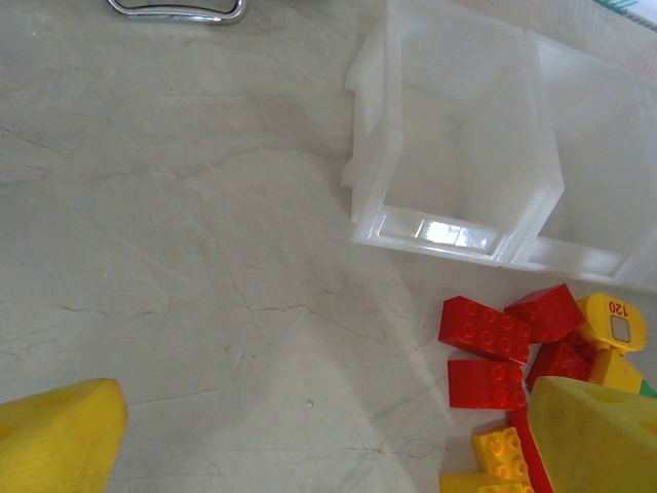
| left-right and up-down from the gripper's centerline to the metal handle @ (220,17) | Left 7.8 cm and up 9.6 cm. |
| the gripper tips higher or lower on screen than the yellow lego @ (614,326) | Lower. |
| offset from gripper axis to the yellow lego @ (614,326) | Right 22.7 cm and down 11.8 cm. |
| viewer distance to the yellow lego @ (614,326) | 31.0 cm. |
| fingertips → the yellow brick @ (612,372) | 30.1 cm. |
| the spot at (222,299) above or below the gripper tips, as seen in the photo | Above. |
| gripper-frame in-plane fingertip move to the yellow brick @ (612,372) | Right 21.5 cm and down 14.1 cm. |
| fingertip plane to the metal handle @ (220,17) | 28.4 cm. |
